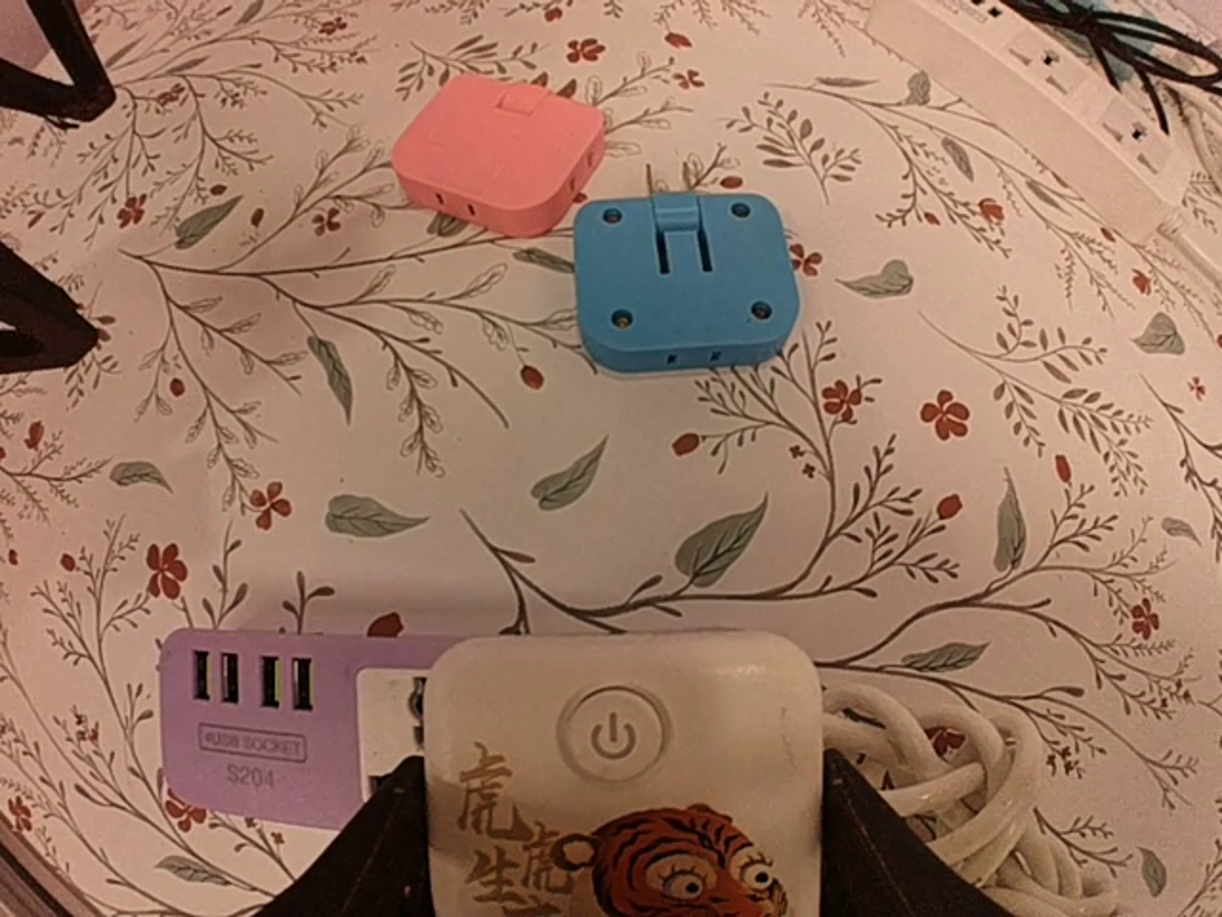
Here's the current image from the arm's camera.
When handing tools across in bottom-to-top image order, which of the white strip seen at column 1033, row 96 or the blue adapter seen at column 682, row 276 passes over last? -> the white strip
Which sits closer to the frame's right border: the white plug or the white strip seen at column 1033, row 96? -> the white strip
Which side edge of the image, left or right, would the purple power strip seen at column 287, row 719 reach if pushed sideways along the longest route out? -> right
Scanning upward from the bottom edge of the image, which of the white plug or the pink adapter seen at column 499, row 159 do you hit last? -> the pink adapter
Sorting the pink adapter seen at column 499, row 159 and the purple power strip seen at column 287, row 719 by pixel row counted from the top, smallest first, which ends up first in the list: the pink adapter seen at column 499, row 159 or the purple power strip seen at column 287, row 719? -> the pink adapter
Comparing closeness to the camera, which of these claims is accurate: the white plug is nearer or the purple power strip seen at column 287, row 719 is nearer? -> the white plug is nearer
